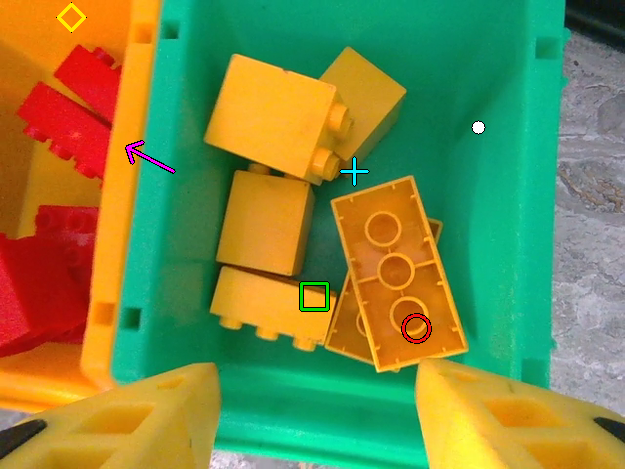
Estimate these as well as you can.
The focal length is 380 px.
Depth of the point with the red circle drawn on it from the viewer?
13.2 centimeters
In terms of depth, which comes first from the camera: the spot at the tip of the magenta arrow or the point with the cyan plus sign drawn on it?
the spot at the tip of the magenta arrow
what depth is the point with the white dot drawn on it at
14.6 centimeters
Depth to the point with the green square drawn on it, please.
14.9 centimeters
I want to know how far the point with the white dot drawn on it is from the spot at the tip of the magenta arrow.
12.5 centimeters
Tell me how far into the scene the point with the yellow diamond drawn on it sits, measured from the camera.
15.5 centimeters
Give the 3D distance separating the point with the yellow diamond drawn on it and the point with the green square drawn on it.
15.1 centimeters
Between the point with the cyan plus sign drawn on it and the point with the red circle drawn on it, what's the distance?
8.4 centimeters
